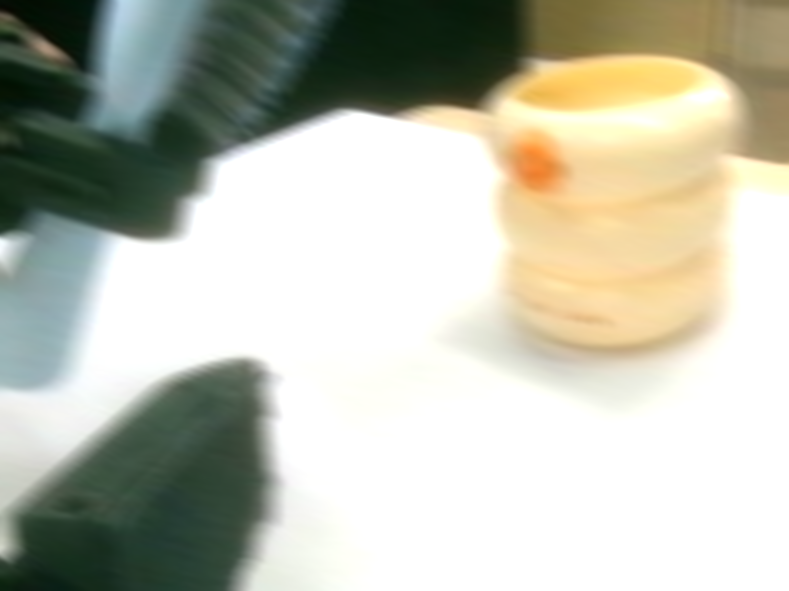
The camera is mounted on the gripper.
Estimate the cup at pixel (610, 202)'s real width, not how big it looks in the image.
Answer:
3.9 inches.
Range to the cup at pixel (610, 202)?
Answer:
11.1 inches.
